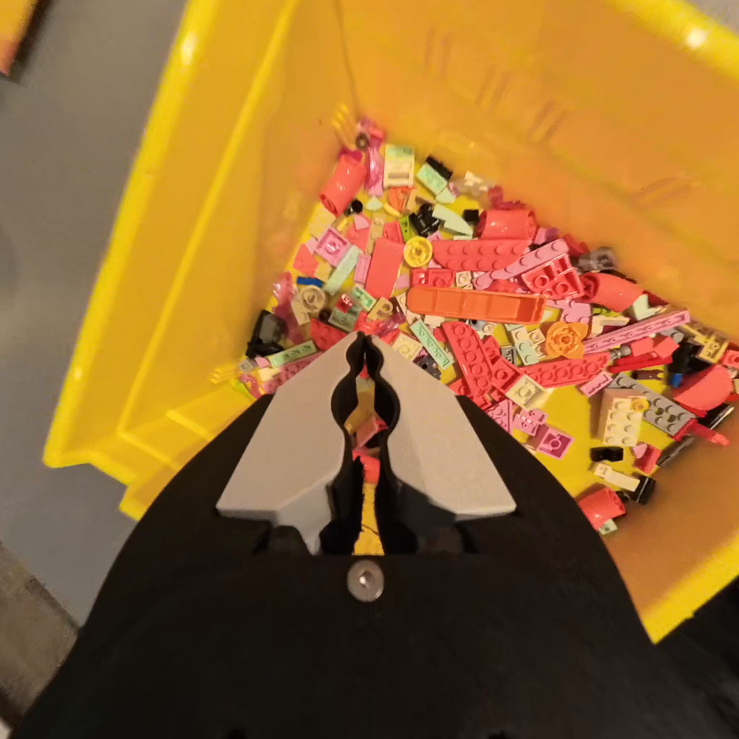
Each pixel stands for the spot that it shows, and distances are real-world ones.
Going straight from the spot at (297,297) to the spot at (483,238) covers 11.1 cm.
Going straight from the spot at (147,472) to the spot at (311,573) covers 12.1 cm.
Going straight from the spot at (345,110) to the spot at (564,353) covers 17.0 cm.
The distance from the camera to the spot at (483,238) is 16.5 cm.
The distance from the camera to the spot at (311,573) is 5.1 cm.
